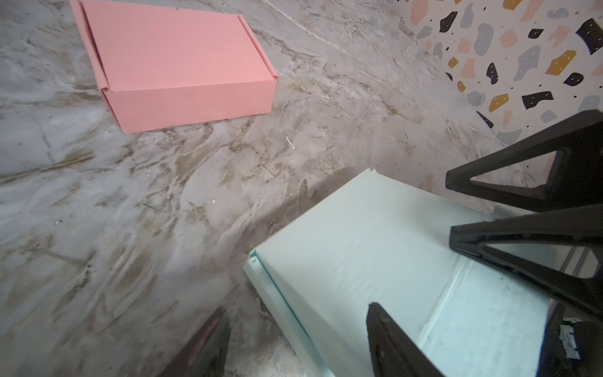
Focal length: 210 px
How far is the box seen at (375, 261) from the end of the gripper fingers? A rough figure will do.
~6 centimetres
